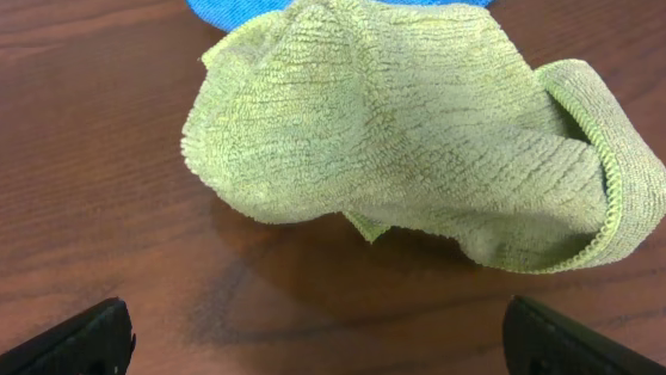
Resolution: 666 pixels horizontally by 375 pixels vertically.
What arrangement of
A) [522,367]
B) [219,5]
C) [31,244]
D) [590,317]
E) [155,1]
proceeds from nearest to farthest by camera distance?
[522,367]
[590,317]
[31,244]
[219,5]
[155,1]

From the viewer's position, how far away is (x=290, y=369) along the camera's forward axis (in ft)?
0.54

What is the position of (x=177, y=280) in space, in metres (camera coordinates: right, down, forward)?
(-0.076, 0.045, 0.184)

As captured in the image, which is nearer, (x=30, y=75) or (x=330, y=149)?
(x=330, y=149)

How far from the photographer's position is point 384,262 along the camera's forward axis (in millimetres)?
185

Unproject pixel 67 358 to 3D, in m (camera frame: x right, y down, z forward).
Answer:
(-0.050, 0.032, 0.069)

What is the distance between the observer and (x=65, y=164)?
0.21 m

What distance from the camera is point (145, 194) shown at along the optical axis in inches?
8.04

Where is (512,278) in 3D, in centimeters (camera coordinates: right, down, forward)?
(8.1, 4.2, 18.0)

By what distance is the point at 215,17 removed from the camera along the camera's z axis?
0.791ft

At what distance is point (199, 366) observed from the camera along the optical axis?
0.548ft

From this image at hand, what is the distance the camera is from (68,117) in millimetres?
229

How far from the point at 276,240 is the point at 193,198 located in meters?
0.05

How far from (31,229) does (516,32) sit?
30.3 centimetres

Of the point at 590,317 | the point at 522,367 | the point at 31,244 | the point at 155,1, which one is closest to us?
the point at 522,367

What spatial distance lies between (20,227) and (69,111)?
7.7 cm

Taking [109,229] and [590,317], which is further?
[109,229]

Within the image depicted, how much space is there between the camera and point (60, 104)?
234mm

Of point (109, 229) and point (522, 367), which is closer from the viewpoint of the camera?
point (522, 367)

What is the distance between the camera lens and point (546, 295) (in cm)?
17.7

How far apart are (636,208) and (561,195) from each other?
0.072 feet

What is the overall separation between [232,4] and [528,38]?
0.18 m

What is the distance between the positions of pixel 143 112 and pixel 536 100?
0.21m
